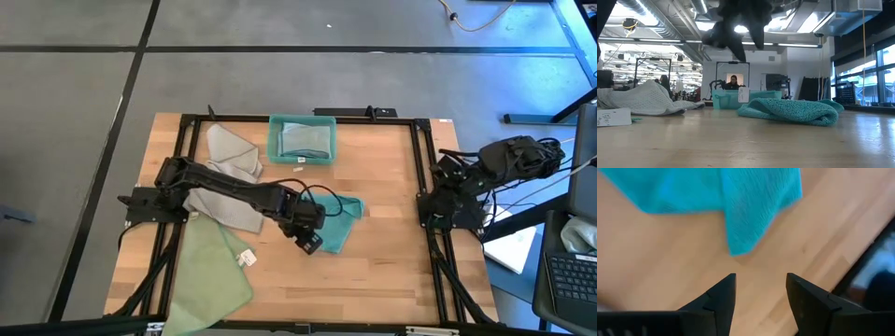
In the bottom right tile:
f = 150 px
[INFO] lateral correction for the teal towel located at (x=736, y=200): 2.4 centimeters left
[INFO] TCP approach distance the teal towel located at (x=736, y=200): 9.4 centimeters
